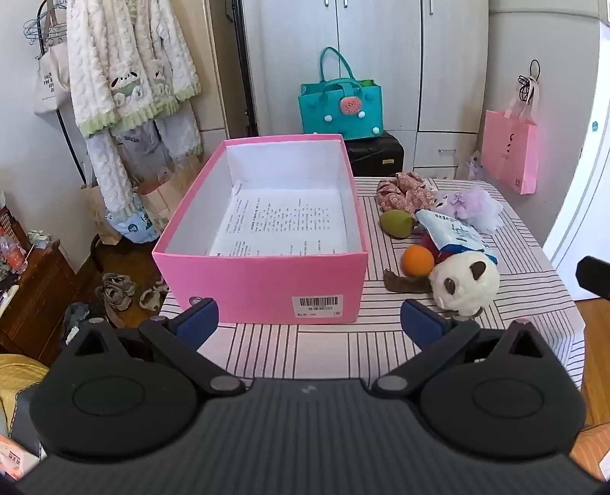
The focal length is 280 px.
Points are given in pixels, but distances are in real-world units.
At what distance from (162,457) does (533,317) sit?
407 millimetres

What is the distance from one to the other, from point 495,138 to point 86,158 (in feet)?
6.076

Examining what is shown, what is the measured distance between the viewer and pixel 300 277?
251mm

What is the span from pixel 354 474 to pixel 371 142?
1.070 meters

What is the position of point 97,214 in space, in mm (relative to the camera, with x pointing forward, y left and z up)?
(1130, 1039, 104)

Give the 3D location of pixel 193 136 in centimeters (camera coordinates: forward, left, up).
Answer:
(117.3, 52.0, 45.3)

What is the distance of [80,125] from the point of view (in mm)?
586

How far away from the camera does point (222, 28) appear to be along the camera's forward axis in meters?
1.001

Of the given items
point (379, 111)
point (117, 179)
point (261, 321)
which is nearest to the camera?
point (261, 321)

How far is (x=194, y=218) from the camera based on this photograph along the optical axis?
344 mm

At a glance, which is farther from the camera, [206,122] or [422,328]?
[206,122]

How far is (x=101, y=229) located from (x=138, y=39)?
943 millimetres

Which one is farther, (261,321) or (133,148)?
(133,148)

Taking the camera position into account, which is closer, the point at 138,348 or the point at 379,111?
the point at 138,348

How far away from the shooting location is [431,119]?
1114 mm

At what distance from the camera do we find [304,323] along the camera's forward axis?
30.3 centimetres

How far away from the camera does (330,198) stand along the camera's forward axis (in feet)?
1.599

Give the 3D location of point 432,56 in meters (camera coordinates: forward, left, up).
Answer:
(0.928, -0.522, 0.742)

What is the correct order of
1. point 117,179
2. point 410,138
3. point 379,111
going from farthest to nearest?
point 410,138 > point 379,111 > point 117,179

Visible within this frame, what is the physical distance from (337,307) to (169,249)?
0.186 metres

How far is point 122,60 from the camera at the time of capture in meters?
0.638

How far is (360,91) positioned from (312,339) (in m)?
0.867

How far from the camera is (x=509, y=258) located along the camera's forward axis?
0.360 metres
